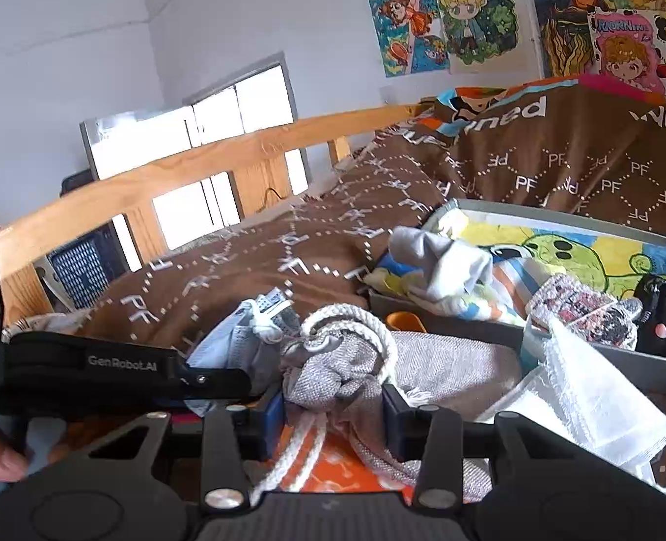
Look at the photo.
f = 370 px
Query: Say the depth of the point at 452,88.
Result: The point at 452,88 sits about 103.8 cm away.
Query: distance from the point at 119,125 to the point at 187,13?
Result: Just about 83.6 cm.
Query: Work out how far the point at 362,129 is from the camera's viewpoint.
Result: Roughly 79.8 cm from the viewpoint.
Query: how far away is the point at 414,272 from the camera in this shot
Result: I'd say 30.5 cm.
Query: From the camera's point of view, how much farther is the point at 187,13 than the point at 412,90?
Result: 49.8 cm, approximately.
